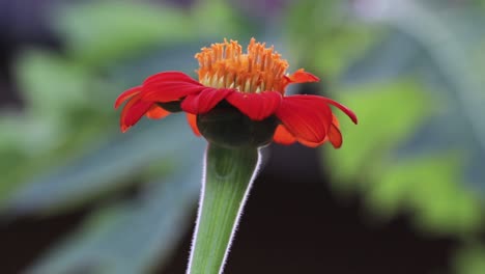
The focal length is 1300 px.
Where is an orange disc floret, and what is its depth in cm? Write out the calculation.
Pixel: (243, 67)
Opposite edges: (199, 62), (285, 72)
Size in pixels = √((285 − 199)² + (72 − 62)²) = 87 px
Actual size ≈ 2.6 cm
Distance = focal length × actual size ÷ size in pixels = 1300 × 2.6 ÷ 87 = 38.9 cm
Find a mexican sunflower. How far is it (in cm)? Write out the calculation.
Pixel: (237, 99)
Opposite edges: (123, 92), (353, 113)
Size in pixels = √((353 − 123)² + (113 − 92)²) = 231 px
Actual size ≈ 6.5 cm
Distance = focal length × actual size ÷ size in pixels = 1300 × 6.5 ÷ 231 = 36.6 cm
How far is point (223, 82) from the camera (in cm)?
39.1
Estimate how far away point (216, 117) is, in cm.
36.7
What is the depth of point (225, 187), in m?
0.373
